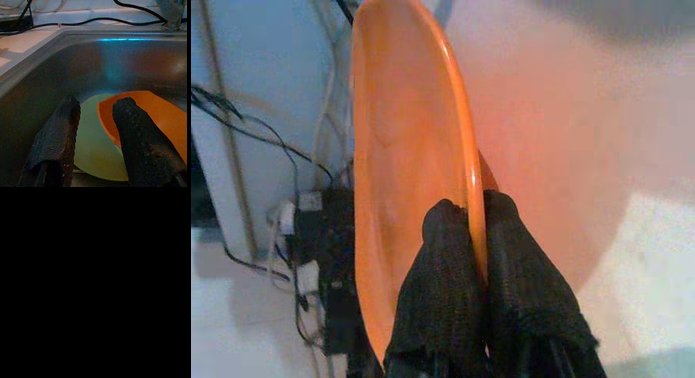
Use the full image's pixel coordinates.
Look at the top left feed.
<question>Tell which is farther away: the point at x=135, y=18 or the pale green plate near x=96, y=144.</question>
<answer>The point at x=135, y=18</answer>
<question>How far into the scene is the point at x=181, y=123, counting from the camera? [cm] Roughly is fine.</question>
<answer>About 32cm</answer>
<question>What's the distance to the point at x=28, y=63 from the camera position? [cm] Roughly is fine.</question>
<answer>About 28cm</answer>
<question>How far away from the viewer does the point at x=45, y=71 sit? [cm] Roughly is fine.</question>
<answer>About 30cm</answer>
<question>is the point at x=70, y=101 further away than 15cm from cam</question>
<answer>No</answer>
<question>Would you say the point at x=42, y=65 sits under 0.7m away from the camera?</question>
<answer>Yes</answer>
